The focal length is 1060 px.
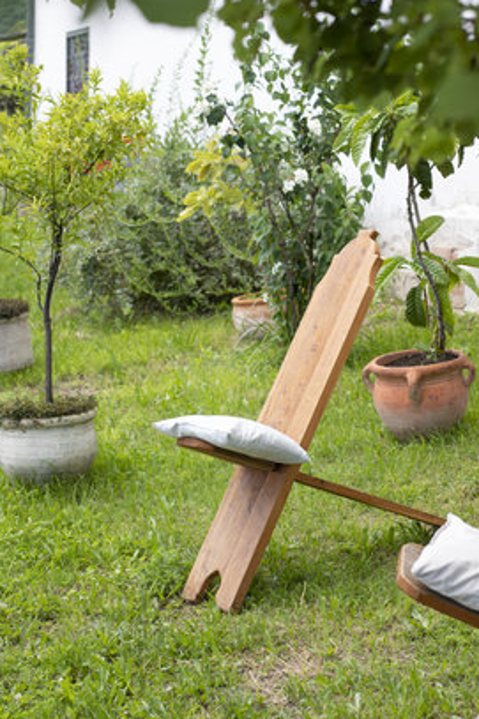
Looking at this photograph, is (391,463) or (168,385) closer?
(391,463)

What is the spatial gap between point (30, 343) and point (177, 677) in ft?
13.4

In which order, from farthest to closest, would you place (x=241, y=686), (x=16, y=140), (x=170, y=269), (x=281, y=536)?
(x=170, y=269) > (x=16, y=140) > (x=281, y=536) > (x=241, y=686)

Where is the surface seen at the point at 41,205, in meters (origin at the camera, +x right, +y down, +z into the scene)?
(-0.88, -0.68, 4.70)

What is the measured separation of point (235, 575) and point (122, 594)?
1.35 ft

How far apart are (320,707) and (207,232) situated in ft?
18.1

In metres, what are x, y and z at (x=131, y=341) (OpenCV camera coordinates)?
(-0.72, -0.12, 7.10)

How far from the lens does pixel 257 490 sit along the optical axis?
3.62 m

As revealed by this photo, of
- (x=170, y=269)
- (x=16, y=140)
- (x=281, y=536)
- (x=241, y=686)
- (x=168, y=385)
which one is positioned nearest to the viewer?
(x=241, y=686)

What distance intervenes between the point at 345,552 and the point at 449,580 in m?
1.51

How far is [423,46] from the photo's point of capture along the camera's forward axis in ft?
3.72

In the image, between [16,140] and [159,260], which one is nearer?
[16,140]

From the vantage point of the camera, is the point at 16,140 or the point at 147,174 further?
the point at 147,174

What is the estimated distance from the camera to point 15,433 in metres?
4.61

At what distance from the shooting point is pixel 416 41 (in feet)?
3.76

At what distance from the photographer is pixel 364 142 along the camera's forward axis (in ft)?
15.1

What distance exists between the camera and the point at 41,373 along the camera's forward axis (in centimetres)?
670

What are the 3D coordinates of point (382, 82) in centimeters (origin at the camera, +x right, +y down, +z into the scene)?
(19, -36, 136)

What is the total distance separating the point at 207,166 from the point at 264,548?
11.7ft

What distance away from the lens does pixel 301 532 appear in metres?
4.02

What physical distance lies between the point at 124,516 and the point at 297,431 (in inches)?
38.8

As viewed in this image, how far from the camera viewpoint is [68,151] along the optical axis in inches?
184

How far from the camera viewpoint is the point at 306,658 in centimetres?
320
